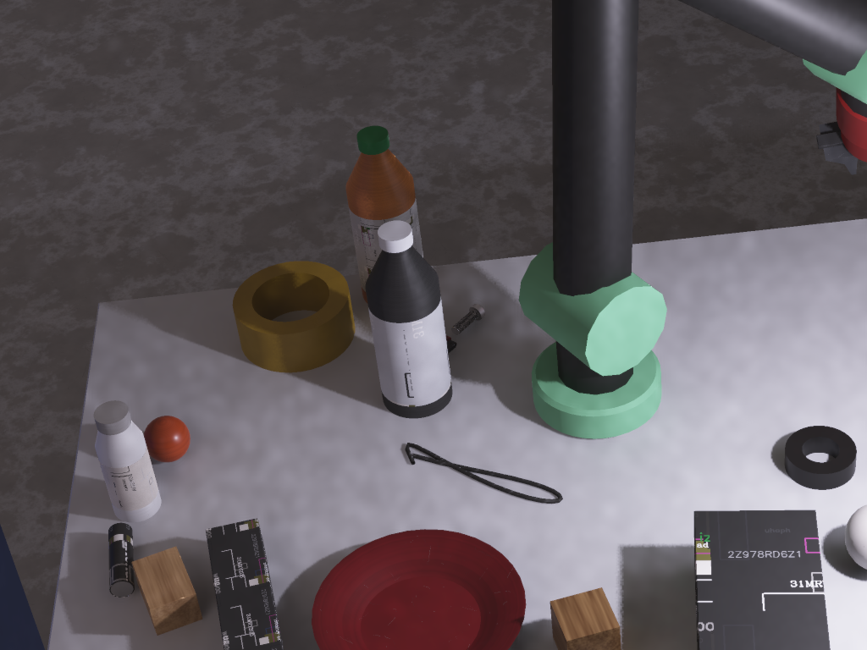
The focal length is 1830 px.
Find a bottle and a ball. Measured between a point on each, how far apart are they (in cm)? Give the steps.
Bottle: at (408, 327), depth ≈ 162.2 cm
Ball: at (167, 438), depth ≈ 165.1 cm
Gap in the image plane ≈ 24.1 cm
Depth gap = 165.1 − 162.2 = 2.9 cm
Straight-line distance = √(gap in the image plane² + depth gap²) = √(24.1² + 2.9²) = 24.3 cm
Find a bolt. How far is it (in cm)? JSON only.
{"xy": [468, 318], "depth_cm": 177.9}
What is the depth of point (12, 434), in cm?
289.3
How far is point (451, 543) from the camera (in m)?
1.540
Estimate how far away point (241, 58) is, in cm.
371.8
